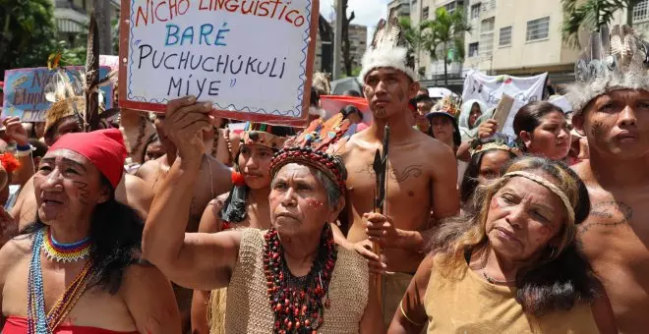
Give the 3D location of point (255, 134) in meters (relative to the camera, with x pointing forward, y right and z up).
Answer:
(3.46, -0.42, 0.20)

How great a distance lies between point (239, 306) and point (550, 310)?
1191 mm

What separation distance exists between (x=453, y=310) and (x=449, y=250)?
30cm

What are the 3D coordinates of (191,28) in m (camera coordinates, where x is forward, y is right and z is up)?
(2.28, -0.53, 0.55)

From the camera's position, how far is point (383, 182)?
8.15ft

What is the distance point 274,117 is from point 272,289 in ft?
2.23

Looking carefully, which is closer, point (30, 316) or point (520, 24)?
point (30, 316)

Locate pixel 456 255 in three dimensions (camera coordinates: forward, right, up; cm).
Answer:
(245, 57, -38)

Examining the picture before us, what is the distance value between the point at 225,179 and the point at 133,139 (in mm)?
1703

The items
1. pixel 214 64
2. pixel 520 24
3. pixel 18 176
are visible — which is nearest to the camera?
pixel 214 64

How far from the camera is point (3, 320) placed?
2480mm

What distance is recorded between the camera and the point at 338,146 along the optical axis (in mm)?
2955

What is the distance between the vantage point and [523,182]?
2.27 m

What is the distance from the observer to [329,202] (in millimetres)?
2348

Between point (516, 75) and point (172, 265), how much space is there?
37093mm

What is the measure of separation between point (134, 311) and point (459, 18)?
43559 millimetres

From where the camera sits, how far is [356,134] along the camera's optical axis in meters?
3.87

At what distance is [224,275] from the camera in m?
2.28

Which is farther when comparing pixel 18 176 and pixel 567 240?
pixel 18 176

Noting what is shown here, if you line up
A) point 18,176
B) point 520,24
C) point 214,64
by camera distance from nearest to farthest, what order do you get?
point 214,64, point 18,176, point 520,24

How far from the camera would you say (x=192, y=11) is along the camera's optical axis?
2.28 metres

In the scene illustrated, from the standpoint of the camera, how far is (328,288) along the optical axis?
7.47ft
